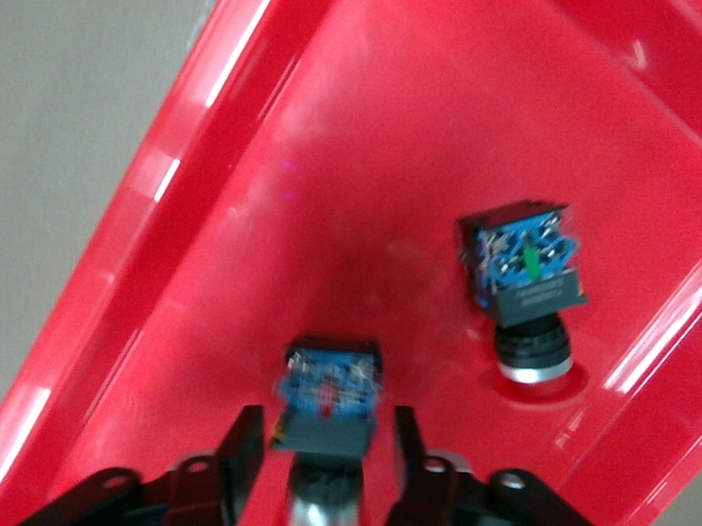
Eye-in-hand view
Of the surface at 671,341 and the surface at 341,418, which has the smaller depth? surface at 341,418
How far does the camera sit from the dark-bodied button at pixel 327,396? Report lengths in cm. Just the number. 16.4
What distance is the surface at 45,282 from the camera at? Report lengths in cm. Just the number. 16.1
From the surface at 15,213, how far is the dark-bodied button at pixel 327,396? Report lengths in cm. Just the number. 13.3
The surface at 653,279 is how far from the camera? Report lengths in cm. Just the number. 19.8
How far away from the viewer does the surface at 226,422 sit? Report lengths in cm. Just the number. 19.1
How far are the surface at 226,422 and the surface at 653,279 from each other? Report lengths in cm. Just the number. 20.8
